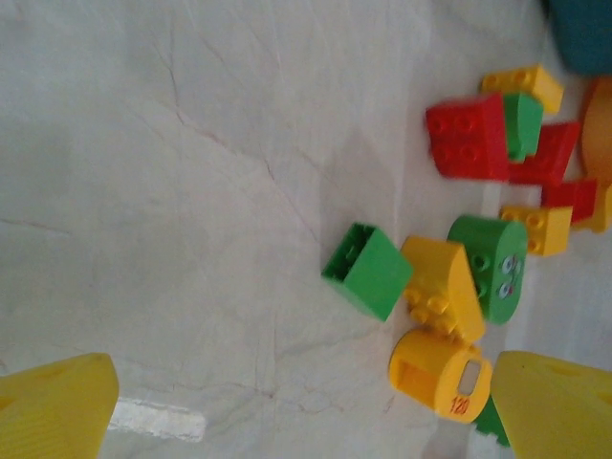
Prompt: Using pixel coordinates with the origin at the top-left corner, does the green block near <370, 273> have a smaller x value than the green lego near <523, 112>?
Response: yes

Prompt: Which half of a non-mirrored copy of this photo contains the green lego near <523, 112>, right or left?
Response: right

Prompt: The yellow curved brick near <441, 295> lands on which side, left or right, if the image is flipped side-to-side?
Response: left

